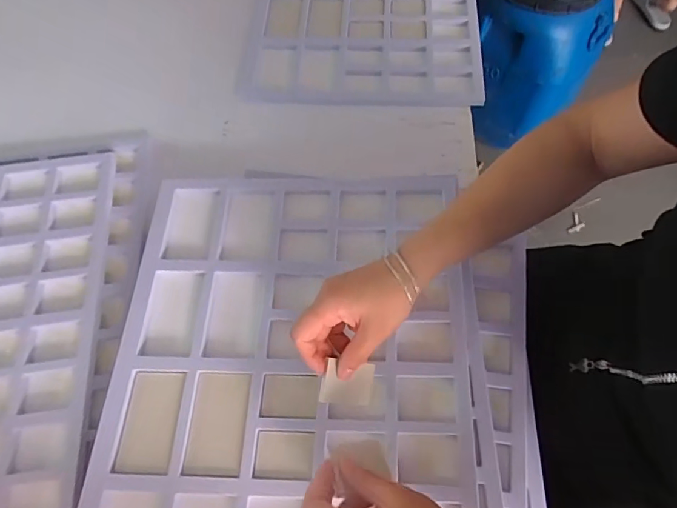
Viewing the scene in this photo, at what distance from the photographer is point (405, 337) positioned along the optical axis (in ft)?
1.532

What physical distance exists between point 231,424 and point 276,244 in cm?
18.5

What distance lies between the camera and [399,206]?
0.519 m

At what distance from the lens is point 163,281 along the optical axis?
51.1 cm

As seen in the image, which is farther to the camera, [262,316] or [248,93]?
[248,93]

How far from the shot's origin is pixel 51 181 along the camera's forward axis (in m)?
0.593

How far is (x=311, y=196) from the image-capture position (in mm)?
531

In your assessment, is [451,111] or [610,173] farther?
[451,111]

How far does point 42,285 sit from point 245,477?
0.325 meters

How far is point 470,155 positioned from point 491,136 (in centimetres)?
80.4

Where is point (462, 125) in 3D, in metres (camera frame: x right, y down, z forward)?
(0.170, -0.177, 0.604)

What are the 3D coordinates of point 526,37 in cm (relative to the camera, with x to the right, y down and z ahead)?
(44.6, -51.1, 101.9)

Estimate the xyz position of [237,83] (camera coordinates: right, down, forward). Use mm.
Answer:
(-144, -245, 647)

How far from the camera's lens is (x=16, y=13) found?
29.56 inches

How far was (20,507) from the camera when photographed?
0.463 meters

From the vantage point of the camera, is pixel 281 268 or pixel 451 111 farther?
pixel 451 111

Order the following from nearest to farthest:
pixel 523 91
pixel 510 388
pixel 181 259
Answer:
pixel 510 388
pixel 181 259
pixel 523 91

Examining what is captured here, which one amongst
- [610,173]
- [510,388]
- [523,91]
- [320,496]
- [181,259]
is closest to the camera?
[320,496]

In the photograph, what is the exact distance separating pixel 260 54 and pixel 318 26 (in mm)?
102

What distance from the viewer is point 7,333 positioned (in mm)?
530

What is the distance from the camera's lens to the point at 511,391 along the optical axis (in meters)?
0.458

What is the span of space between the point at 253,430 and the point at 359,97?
0.444 m

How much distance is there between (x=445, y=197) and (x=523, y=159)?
15.0cm
